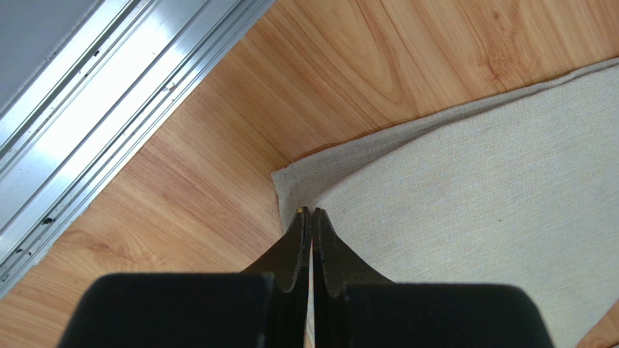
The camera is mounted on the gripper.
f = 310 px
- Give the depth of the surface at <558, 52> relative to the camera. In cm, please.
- 18.9 centimetres
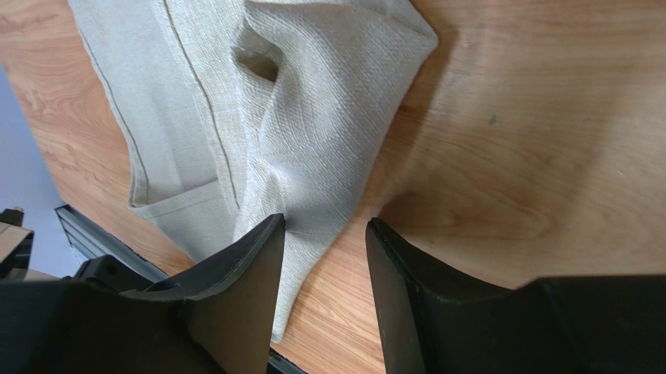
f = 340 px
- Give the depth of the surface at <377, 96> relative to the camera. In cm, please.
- 10.9 centimetres
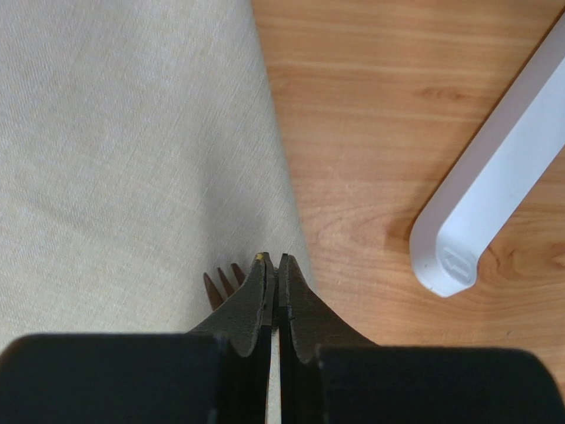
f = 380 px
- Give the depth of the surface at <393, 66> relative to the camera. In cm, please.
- 17.4 centimetres
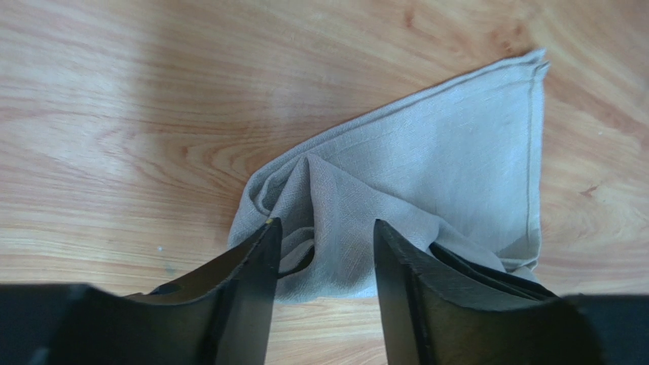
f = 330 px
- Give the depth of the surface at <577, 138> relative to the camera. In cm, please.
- 25.9 centimetres
